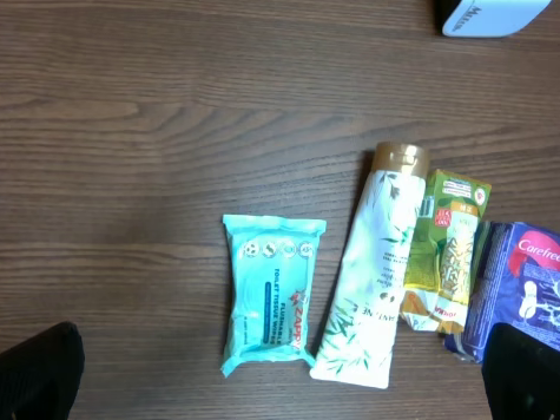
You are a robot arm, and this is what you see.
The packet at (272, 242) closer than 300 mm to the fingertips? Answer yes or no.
yes
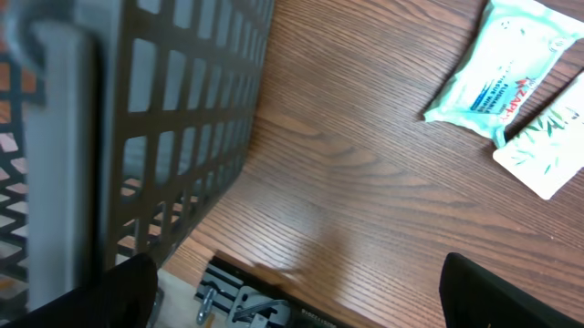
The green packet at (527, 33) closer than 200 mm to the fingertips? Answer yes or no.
no
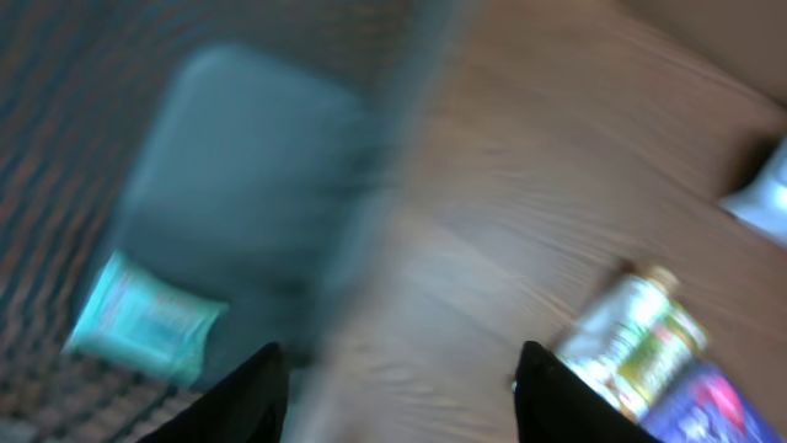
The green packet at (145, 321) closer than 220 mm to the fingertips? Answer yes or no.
no
